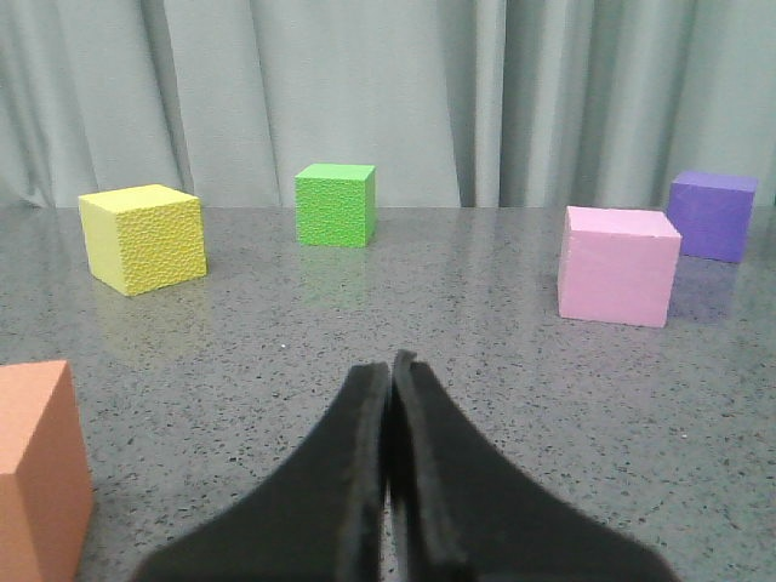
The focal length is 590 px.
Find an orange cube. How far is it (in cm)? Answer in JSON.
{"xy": [38, 466], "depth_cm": 16.8}
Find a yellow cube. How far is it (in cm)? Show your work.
Position in the image: (141, 238)
Edges: (86, 249), (202, 230)
Span in the image = sqrt((202 - 86)^2 + (249 - 230)^2) = 118 px
Actual span ≈ 8.3 cm
Depth = focal length * actual span / span in the image = 590 * 8.3 / 118 = 41.5 cm
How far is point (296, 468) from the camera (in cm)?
7.8
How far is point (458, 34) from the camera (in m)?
0.610
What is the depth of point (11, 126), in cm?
61.0
